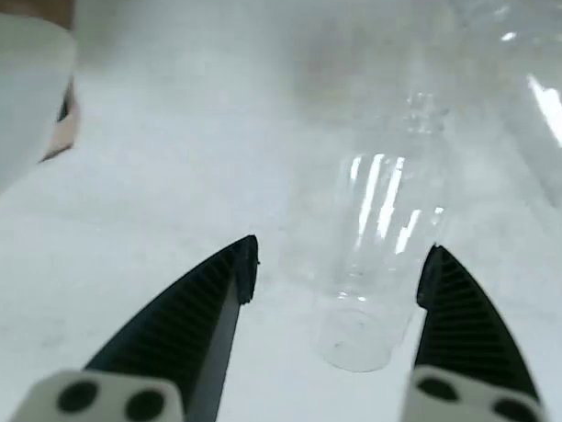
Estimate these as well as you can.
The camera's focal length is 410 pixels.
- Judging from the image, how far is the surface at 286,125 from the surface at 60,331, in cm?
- About 19.1 cm, straight-line.
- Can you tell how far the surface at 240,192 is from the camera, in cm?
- It's roughly 19.9 cm from the lens.
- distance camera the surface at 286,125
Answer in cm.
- I'd say 18.2 cm.
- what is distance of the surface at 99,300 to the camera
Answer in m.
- 0.241 m from the camera.
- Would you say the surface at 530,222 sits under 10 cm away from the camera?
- No.
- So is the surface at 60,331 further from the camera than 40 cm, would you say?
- No.
